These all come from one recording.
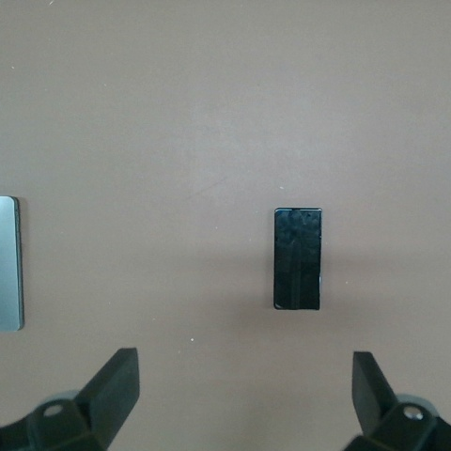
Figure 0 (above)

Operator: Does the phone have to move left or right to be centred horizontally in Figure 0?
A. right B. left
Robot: B
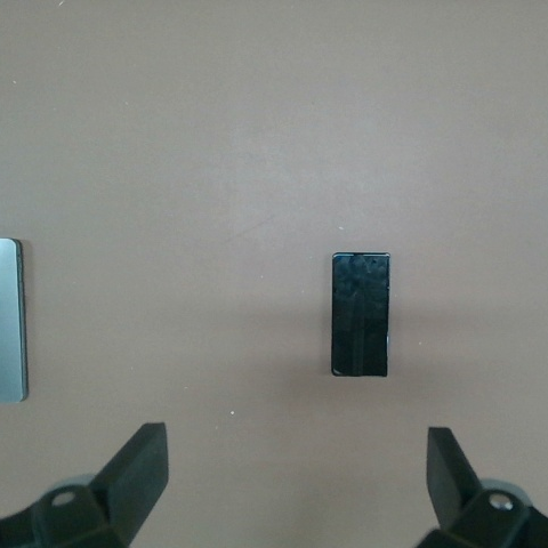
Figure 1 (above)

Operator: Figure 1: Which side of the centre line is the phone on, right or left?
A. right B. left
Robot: A
